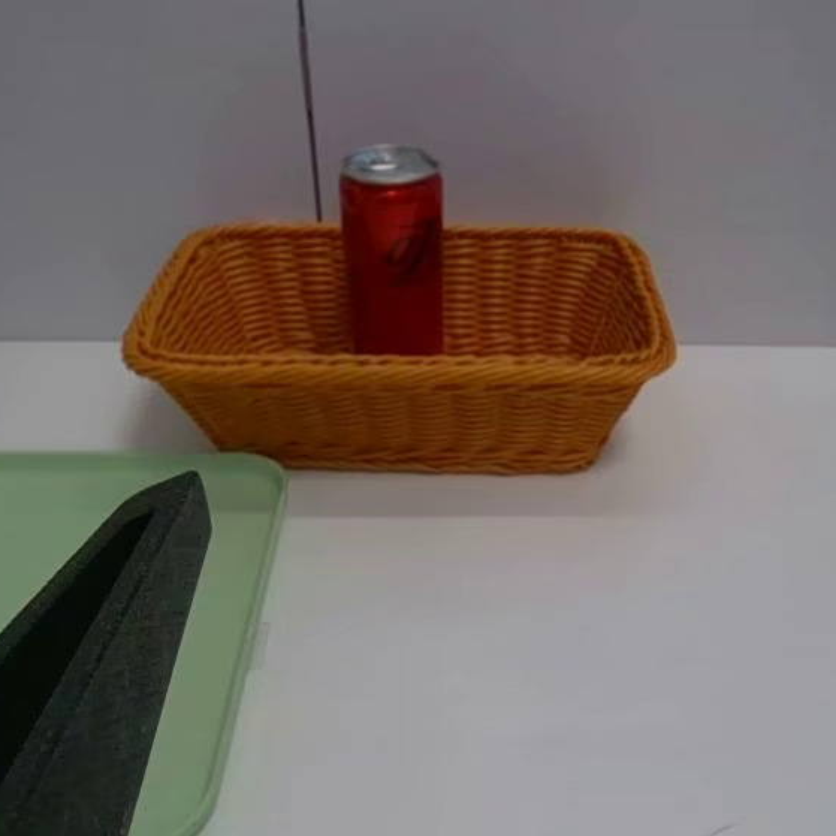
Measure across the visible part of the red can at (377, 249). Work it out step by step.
True size ≈ 5.5 cm
Endpoints: (342, 250), (441, 249)
Size in the image = sqrt((441 - 342)^2 + (250 - 249)^2) = 99 px
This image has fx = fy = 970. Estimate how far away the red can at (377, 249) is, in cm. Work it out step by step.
Distance from the camera = focal length * true size / size in the image = 970 * 5.5 / 99 = 53.9 cm
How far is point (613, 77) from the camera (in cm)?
59.6
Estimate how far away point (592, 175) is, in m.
0.634
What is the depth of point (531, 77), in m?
0.594
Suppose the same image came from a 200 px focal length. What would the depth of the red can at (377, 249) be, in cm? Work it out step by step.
Distance from the camera = focal length * true size / size in the image = 200 * 5.5 / 99 = 11.1 cm
